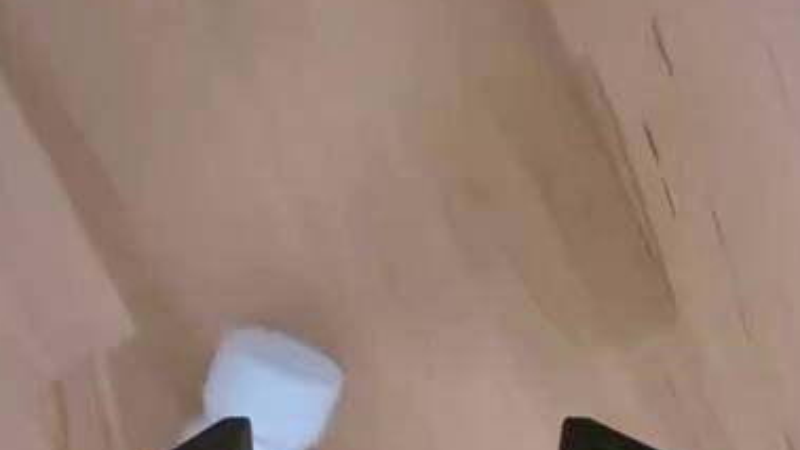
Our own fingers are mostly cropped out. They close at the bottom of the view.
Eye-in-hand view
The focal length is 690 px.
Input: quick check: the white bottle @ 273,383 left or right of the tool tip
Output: Left.
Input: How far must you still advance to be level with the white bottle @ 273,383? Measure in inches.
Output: 2.3 in.
